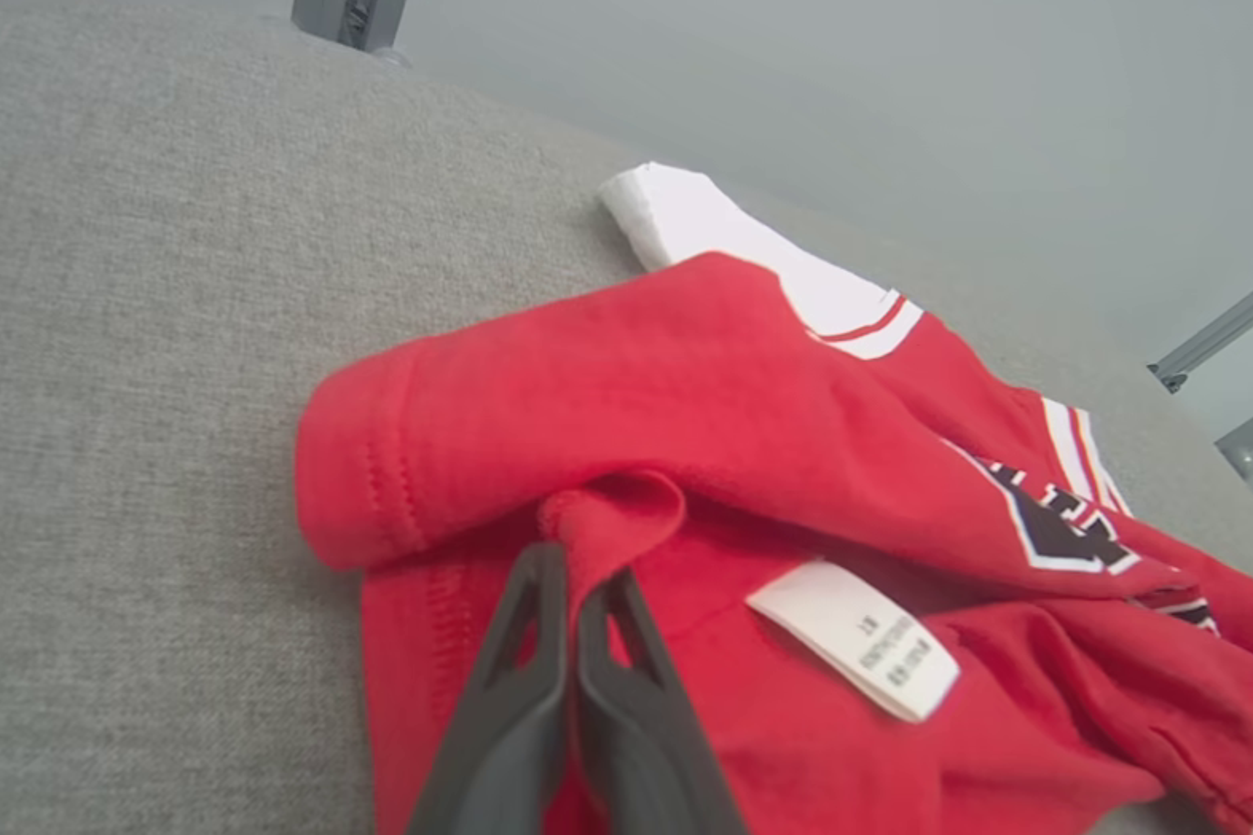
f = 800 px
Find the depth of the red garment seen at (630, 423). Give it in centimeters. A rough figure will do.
Its depth is about 12 centimeters.
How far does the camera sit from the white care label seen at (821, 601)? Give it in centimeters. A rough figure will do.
The white care label seen at (821, 601) sits about 13 centimeters away.
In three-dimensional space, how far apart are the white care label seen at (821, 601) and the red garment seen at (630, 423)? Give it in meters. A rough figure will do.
Close to 0.04 meters.
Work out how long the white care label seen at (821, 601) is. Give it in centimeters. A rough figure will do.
Probably 3 centimeters.
